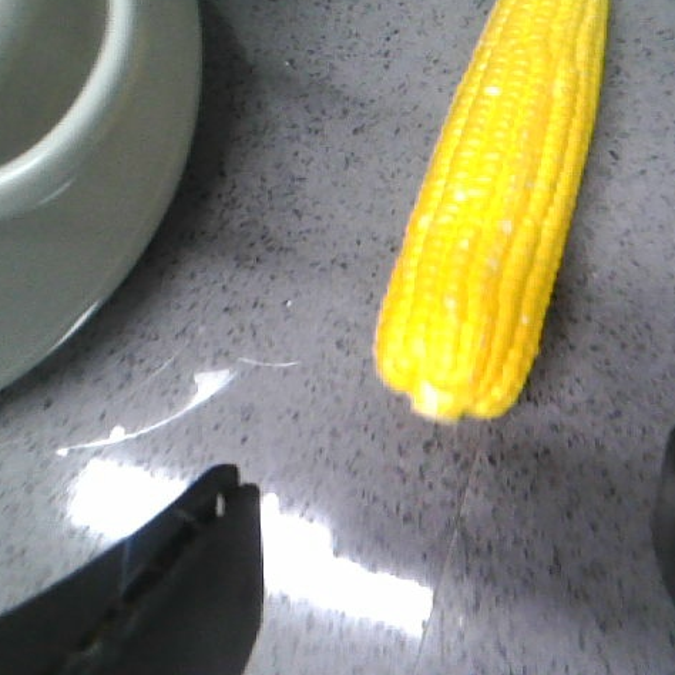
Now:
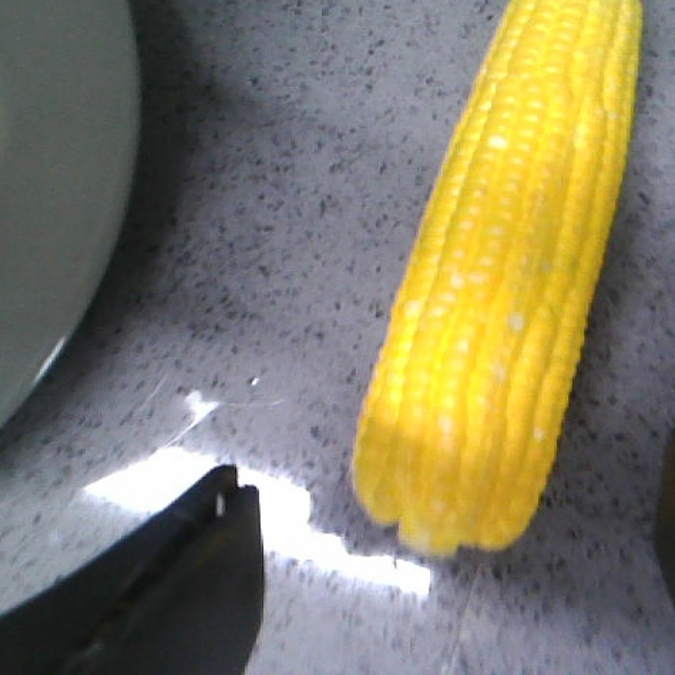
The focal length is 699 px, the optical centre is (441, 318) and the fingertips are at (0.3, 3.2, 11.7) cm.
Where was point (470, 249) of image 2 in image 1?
[470, 171]
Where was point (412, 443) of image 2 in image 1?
[423, 321]
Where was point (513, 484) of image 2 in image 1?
[504, 358]
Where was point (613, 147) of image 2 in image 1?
[584, 100]
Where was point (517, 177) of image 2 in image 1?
[507, 116]
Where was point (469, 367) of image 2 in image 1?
[468, 260]
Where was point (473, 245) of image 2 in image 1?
[472, 168]
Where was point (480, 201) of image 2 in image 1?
[478, 135]
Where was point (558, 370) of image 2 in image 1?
[540, 270]
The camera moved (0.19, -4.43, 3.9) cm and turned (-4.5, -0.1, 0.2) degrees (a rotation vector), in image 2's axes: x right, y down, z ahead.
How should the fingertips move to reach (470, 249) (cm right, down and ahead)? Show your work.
Match in image 1: (470, 171)
Lens distortion: small
Without the rotation = (470, 171) rotated by (4.5, 0.1, -0.2) degrees = (471, 112)
Shift in y = 112 - 249 = -137 px
Pixels from centre = 112 - 318 = -206 px
Depth = (focal length * move down - pixels from centre * move ahead) / shift = (699 * (-4.43) - (-206) * 3.9) / (-137) = (-3096.57 - (-803.4)) / (-137) = -2293.17 / (-137) = 16.7 cm
Right of the camera = (x - centre x) * depth / focal length = (470 - 441) * 16.7 / 699 = 0.7 cm
Down from the camera = (y - centre y) * depth / focal length = (249 - 318) * 16.7 / 699 = -1.6 cm
Offset = (right, down, depth) - fingertips = (0.7, -1.6, 16.7) - (0.3, 3.2, 11.7) = (0.4, -4.8, 5.0) cm
Is that point where the fingertips would close? no
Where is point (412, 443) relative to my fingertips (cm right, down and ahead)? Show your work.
Match in image 1: (423, 321)
Lens distortion: small
Without the rotation = (423, 321) rotated by (4.5, 0.1, -0.2) degrees = (424, 266)
Shift in y = 266 - 443 = -177 px
Pixels from centre = 266 - 318 = -52 px
Depth = (focal length * move down - pixels from centre * move ahead) / shift = (699 * (-4.43) - (-52) * 3.9) / (-177) = (-3096.57 - (-202.8)) / (-177) = -2893.77 / (-177) = 16.3 cm
Right of the camera = (x - centre x) * depth / focal length = (412 - 441) * 16.3 / 699 = -0.7 cm
Down from the camera = (y - centre y) * depth / focal length = (443 - 318) * 16.3 / 699 = 2.9 cm
Offset = (right, down, depth) - fingertips = (-0.7, 2.9, 16.3) - (0.3, 3.2, 11.7) = (-1.0, -0.3, 4.6) cm
Is that point where the fingertips would close? no
